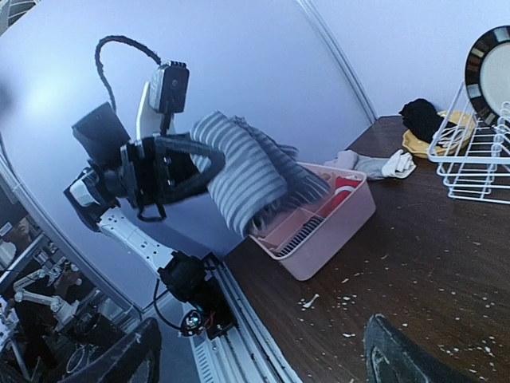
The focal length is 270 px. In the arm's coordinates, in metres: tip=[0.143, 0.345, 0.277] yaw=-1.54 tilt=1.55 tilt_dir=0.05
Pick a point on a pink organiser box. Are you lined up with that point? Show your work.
Pink organiser box: at (340, 223)
Spot straight below the gripper: below the picture
Gap right in the picture ~ 0.030 m
Gap up in the picture ~ 0.341 m
Picture right, in the arm's axes = (cos(yaw), sin(yaw)) = (cos(-1.54), sin(-1.54)) = (0.031, -1.000)
Picture up, in the arm's axes = (-sin(yaw), cos(yaw)) = (1.000, 0.031)
Move = gap right * picture right + gap up * picture up = 0.030 * (0.031, -1.000) + 0.341 * (1.000, 0.031) = (0.342, -0.019) m
Goal = tip + move = (0.143, 0.345) + (0.342, -0.019) = (0.485, 0.326) m
Length of the move = sqrt(0.342**2 + (-0.019)**2) = 0.343 m
Lined up (within 0.02 m)? 0.343 >= 0.02, so no
